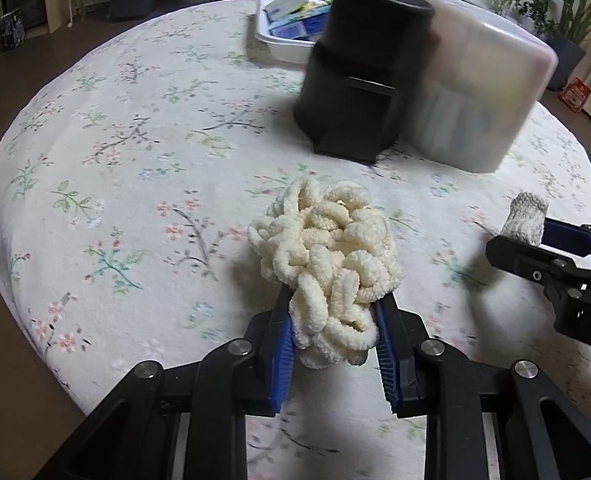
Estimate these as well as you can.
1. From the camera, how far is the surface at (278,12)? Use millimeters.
299
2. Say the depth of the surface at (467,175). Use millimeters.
224
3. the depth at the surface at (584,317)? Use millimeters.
81
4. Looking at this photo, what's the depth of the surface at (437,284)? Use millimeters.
165
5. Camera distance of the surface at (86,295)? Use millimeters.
134
